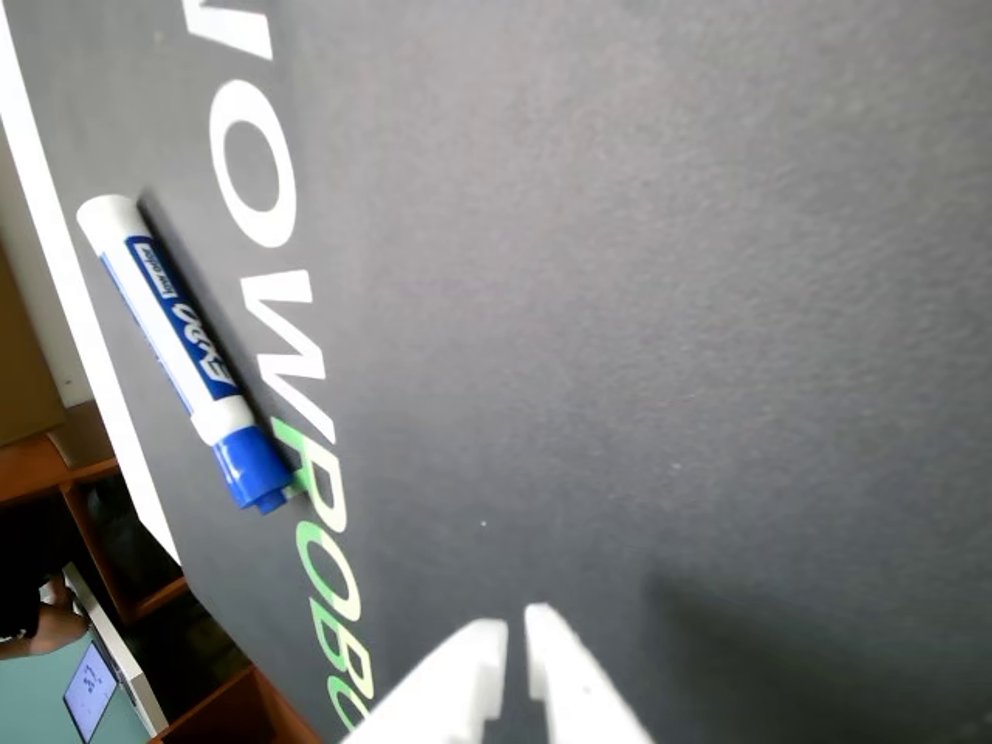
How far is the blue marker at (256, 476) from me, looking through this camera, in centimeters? Close to 17.4 cm.
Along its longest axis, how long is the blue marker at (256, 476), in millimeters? 119 mm end to end.
